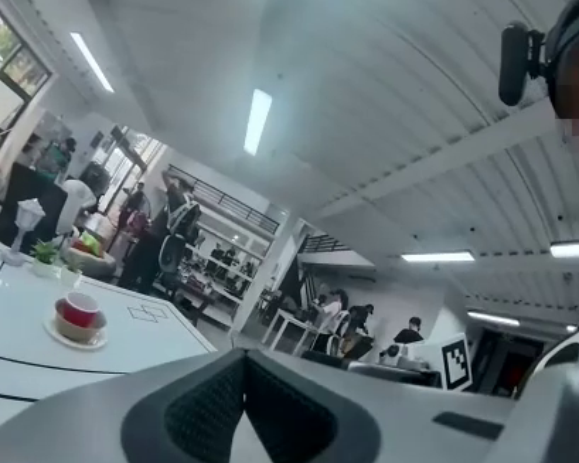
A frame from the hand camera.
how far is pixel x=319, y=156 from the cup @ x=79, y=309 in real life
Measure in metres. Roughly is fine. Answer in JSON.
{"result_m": 2.98}
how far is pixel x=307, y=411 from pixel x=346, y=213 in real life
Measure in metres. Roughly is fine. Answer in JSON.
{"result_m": 3.87}
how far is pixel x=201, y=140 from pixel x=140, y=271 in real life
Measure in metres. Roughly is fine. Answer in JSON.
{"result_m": 2.72}
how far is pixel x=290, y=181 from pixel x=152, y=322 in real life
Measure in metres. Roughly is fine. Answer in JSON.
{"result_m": 3.50}
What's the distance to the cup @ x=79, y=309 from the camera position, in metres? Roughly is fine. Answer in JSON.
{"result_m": 0.26}
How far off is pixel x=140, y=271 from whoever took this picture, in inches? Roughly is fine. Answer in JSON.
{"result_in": 77}
